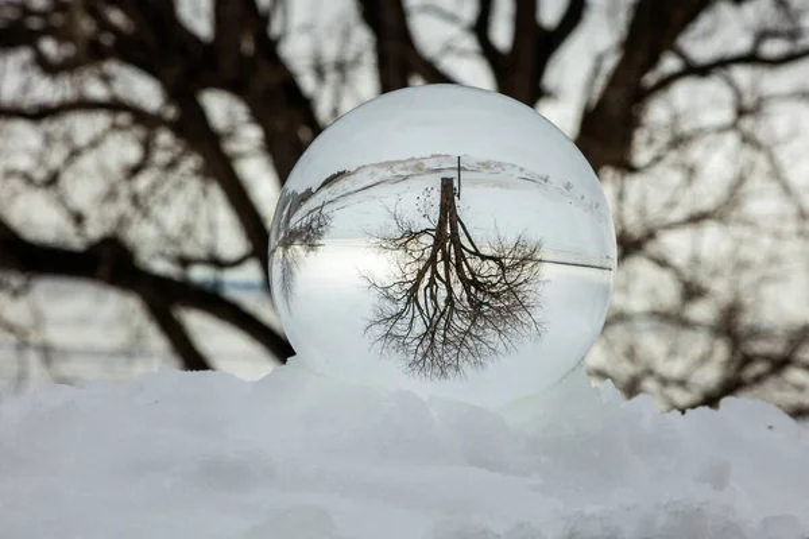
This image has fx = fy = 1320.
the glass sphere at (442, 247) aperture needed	8.0 cm
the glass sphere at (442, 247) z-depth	30.4 cm
